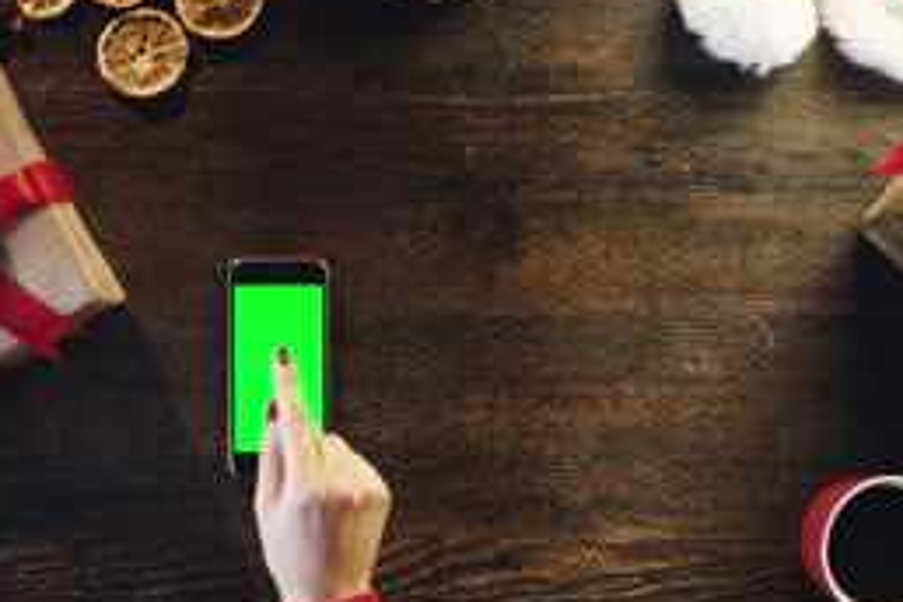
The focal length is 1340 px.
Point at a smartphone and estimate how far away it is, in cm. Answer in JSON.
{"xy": [257, 341], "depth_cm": 86.0}
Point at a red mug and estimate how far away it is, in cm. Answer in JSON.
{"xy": [862, 540], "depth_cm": 87.4}
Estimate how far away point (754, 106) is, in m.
0.876
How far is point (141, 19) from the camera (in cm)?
86.6
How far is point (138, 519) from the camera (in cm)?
87.9
